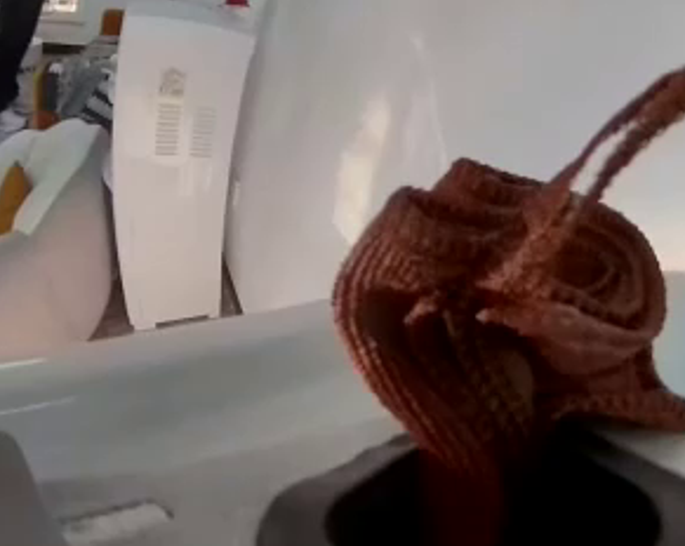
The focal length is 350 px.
nearer the camera, point [300, 137] or point [509, 330] - Point [509, 330]
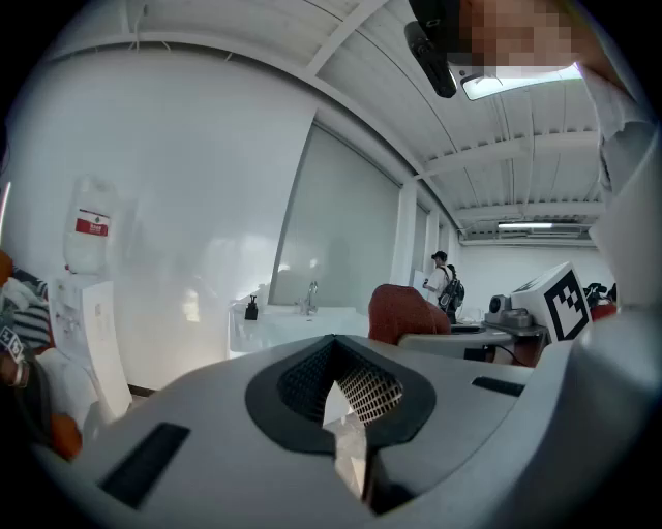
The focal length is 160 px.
nearer the camera, the tap seen at [309, 299] or point [451, 235] - The tap seen at [309, 299]
